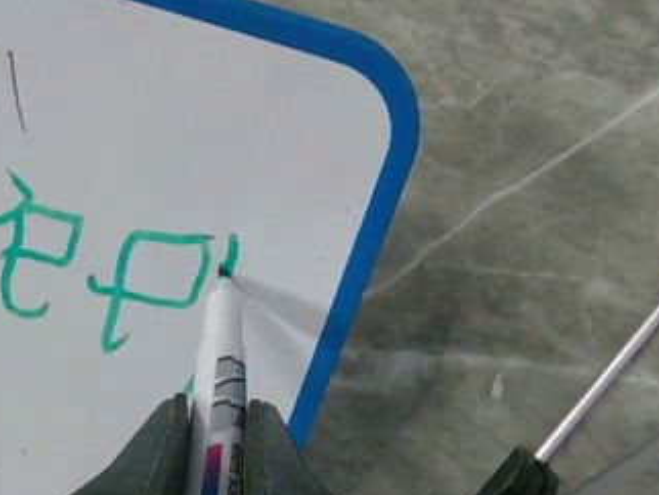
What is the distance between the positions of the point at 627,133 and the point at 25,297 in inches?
7.59

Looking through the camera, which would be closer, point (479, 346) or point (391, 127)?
point (391, 127)

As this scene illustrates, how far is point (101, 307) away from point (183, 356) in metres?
0.026

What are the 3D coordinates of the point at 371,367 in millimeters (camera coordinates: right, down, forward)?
(14, 40, 271)

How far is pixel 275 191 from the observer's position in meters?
0.187

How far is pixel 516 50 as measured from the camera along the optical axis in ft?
0.917

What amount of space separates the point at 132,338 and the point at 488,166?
13.1 cm

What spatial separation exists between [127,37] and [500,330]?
0.500 feet

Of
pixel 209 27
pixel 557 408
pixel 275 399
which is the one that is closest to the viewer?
pixel 209 27

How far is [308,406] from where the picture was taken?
0.682 feet

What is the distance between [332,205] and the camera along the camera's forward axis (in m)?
0.185

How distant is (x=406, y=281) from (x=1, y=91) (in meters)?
0.142

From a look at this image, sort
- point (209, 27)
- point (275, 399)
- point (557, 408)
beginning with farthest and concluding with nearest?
1. point (557, 408)
2. point (275, 399)
3. point (209, 27)

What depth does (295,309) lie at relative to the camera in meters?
0.198

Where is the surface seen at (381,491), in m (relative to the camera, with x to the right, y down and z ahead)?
(0.017, 0.081, 0.264)

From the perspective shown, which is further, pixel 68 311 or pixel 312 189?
pixel 68 311

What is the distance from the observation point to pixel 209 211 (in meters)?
0.193

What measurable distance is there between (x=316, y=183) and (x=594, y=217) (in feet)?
0.398

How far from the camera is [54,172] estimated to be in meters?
0.197

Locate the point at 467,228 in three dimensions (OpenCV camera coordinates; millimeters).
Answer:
(45, -6, 273)

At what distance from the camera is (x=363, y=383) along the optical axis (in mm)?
270

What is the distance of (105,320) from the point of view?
8.48 inches
